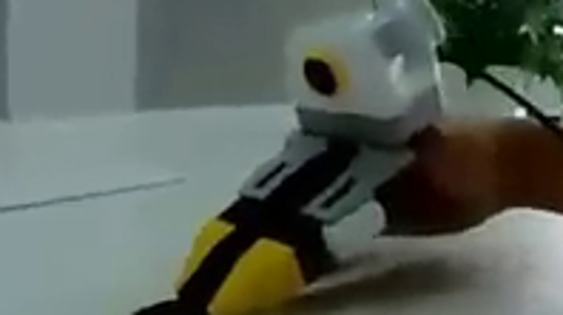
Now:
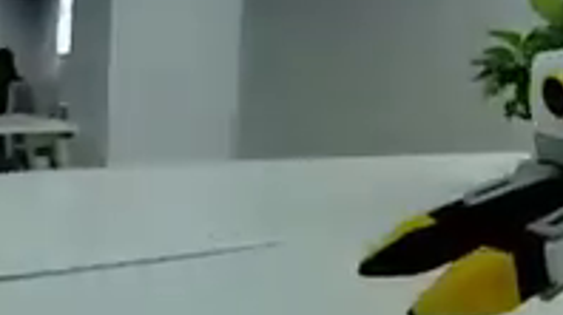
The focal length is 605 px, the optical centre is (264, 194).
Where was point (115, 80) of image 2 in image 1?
[14, 41]
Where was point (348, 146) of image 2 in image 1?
[251, 100]
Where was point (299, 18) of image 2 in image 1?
out of view
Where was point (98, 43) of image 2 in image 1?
out of view
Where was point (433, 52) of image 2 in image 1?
[337, 4]
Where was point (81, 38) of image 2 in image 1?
out of view
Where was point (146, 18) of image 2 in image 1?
out of view
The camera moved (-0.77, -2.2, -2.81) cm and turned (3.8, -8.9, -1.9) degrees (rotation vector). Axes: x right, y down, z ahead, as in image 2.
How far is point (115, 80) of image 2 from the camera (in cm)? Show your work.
Same point in image 1: (14, 41)
Lens distortion: too large to triangulate
Depth ≈ 268.6 cm
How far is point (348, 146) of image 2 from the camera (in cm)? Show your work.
Same point in image 1: (251, 100)
Lens distortion: small
Corrected for the turn = (251, 100) rotated by (-3.8, 8.9, 1.9) degrees = (348, 141)
Disparity in y = 141 − 146 = -5 px, too small to triangulate
Depth ≈ 335.3 cm
